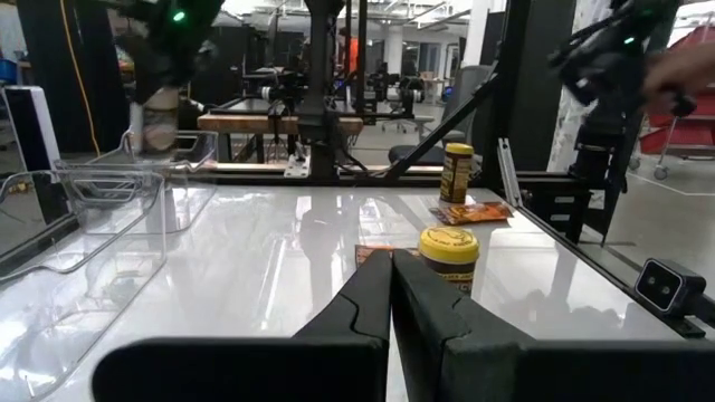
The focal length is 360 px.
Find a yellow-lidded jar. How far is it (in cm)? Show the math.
Location: (448, 243)
Edge pixels: (420, 252), (475, 263)
Span in the image = √((475 − 420)² + (263 − 252)²) = 56 px
True span ≈ 4.3 cm
Distance = focal length × true span ÷ span in the image = 360 × 4.3 ÷ 56 = 27.6 cm
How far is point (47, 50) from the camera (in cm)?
357.7
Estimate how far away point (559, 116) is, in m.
3.116
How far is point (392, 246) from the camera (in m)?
0.511
